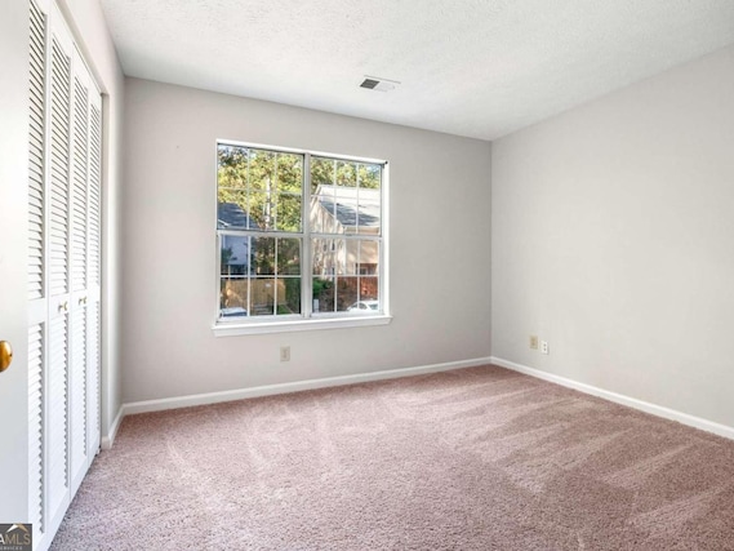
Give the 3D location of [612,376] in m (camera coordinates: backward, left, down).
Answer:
(-3.20, -1.96, 0.80)

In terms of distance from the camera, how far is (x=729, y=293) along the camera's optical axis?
252cm

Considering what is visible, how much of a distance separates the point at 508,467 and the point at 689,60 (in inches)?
114

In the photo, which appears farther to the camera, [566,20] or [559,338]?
[559,338]

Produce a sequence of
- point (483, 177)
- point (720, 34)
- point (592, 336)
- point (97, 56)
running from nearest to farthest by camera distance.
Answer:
point (97, 56) < point (720, 34) < point (592, 336) < point (483, 177)

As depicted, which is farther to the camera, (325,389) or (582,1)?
(325,389)

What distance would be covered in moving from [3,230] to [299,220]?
8.38ft

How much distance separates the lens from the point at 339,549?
1533mm

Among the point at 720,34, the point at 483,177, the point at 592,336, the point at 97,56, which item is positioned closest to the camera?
the point at 97,56

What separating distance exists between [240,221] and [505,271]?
2.70 m

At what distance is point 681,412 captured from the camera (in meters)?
2.77

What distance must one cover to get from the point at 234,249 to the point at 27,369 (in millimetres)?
2090

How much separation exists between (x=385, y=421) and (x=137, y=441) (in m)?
1.57

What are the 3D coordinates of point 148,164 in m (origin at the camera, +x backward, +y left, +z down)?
(-2.89, 1.60, -0.81)

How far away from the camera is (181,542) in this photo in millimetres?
1559

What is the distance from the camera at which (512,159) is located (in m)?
4.10

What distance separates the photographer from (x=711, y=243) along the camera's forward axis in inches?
102

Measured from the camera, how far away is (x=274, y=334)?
3.32 metres

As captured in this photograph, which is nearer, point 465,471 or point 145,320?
point 465,471

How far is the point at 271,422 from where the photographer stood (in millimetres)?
2744

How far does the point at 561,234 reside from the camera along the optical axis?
3.61 m

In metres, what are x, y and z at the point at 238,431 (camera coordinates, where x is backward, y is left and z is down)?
(-2.59, 0.84, 1.02)

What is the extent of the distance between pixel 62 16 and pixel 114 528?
2.11 m
